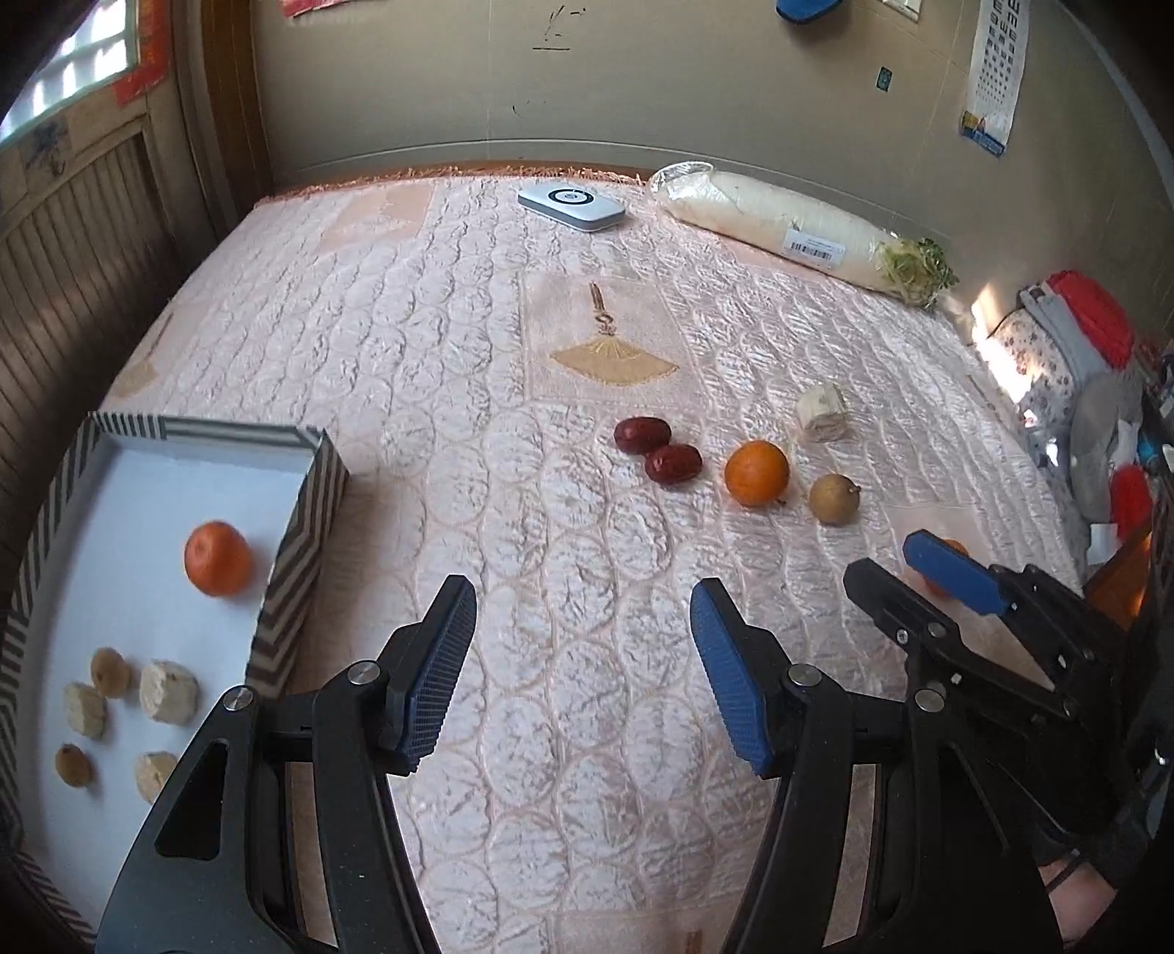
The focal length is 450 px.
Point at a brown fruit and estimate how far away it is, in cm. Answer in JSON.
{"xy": [637, 435], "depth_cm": 21.6}
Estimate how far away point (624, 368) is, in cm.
26.3
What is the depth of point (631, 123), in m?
0.541
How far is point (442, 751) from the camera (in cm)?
14.4
